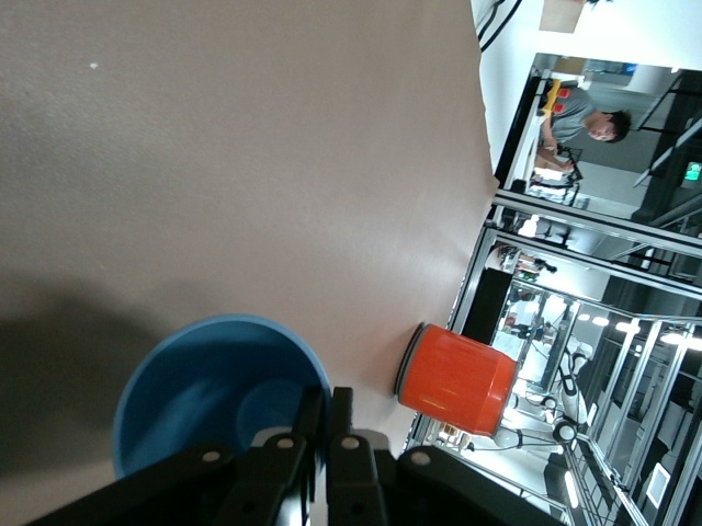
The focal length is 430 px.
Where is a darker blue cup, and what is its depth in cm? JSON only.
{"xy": [197, 400], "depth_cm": 17.9}
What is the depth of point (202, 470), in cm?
10.6
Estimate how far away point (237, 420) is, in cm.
20.7
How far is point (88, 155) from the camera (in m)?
0.156
